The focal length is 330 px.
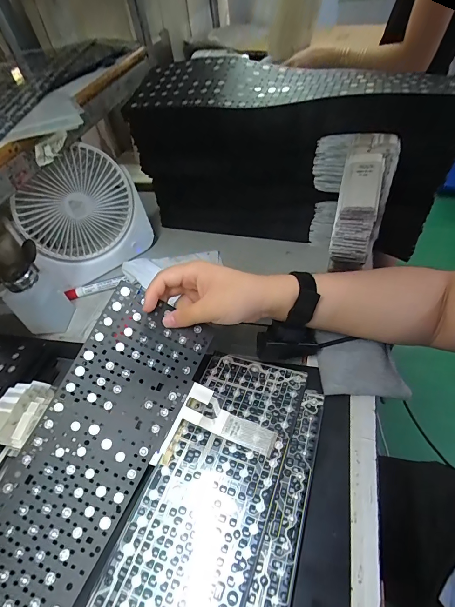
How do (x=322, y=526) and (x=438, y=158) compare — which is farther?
(x=438, y=158)

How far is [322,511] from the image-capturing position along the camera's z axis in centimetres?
28.9

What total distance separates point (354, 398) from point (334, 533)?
140 mm

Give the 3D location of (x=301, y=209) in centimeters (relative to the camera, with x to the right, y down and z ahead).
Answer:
(11.7, -14.7, 53.1)

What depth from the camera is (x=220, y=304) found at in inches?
13.90

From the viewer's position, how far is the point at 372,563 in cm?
26.4

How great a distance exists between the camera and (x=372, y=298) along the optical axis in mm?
381

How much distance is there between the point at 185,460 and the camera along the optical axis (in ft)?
1.090

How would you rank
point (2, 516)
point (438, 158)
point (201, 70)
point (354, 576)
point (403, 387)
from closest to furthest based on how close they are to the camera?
1. point (354, 576)
2. point (2, 516)
3. point (403, 387)
4. point (438, 158)
5. point (201, 70)

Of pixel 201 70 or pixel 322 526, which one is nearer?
pixel 322 526

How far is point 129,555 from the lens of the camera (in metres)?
0.282

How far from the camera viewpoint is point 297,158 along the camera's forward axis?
45.9 cm

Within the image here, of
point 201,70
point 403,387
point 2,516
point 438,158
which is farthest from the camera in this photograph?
point 201,70

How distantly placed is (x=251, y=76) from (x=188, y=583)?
586 mm

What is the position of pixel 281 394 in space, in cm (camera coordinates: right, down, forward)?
(6.2, 10.5, 37.3)

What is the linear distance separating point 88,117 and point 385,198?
1.245 ft

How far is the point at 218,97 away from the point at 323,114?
0.458ft

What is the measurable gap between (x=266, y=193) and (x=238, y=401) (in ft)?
1.096

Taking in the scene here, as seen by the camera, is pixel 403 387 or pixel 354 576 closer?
pixel 354 576

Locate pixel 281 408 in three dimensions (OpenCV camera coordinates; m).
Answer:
(0.061, 0.119, 0.359)

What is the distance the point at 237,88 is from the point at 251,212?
0.575ft

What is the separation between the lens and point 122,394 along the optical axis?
0.358 metres

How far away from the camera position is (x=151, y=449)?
13.43 inches
